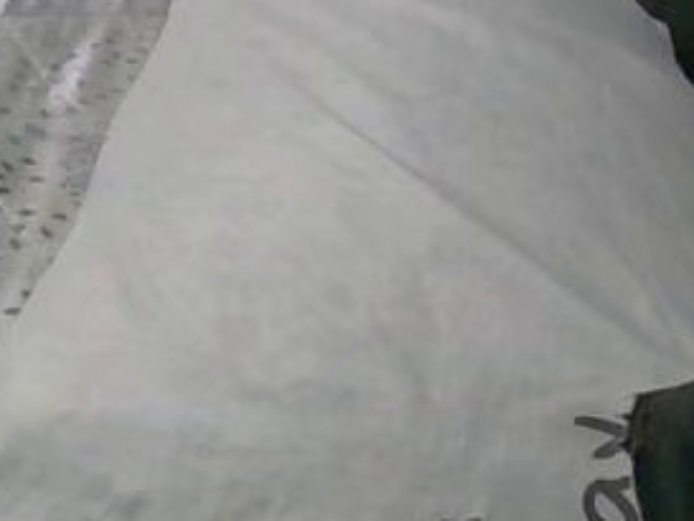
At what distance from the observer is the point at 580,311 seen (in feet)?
1.09

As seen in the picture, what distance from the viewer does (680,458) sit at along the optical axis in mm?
99

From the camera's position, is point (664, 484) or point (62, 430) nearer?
point (664, 484)

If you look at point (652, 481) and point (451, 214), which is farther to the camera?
point (451, 214)

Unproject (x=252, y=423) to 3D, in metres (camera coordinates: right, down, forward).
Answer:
(-0.027, 0.047, 0.297)

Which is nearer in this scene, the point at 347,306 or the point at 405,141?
the point at 347,306

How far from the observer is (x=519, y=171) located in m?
0.39

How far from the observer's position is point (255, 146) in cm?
37.8

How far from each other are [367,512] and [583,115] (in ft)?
0.71

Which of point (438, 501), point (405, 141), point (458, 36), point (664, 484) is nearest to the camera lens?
point (664, 484)

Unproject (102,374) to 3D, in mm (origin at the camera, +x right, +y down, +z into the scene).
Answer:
(-74, 34, 305)

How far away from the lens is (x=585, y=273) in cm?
34.9

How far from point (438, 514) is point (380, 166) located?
5.06 inches

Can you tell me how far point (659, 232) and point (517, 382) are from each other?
0.352 feet

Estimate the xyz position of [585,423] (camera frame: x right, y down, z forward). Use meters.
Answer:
(0.069, 0.048, 0.310)

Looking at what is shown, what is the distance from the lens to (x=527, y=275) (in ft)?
1.11

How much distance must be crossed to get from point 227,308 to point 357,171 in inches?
2.93

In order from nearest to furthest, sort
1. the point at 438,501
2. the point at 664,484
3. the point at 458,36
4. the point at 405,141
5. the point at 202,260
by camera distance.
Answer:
the point at 664,484 < the point at 438,501 < the point at 202,260 < the point at 405,141 < the point at 458,36

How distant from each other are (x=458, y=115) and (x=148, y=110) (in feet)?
0.41

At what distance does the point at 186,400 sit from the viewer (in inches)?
11.79

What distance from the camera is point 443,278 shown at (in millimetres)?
332

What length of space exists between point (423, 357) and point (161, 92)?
0.19m

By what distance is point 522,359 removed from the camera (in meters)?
0.32
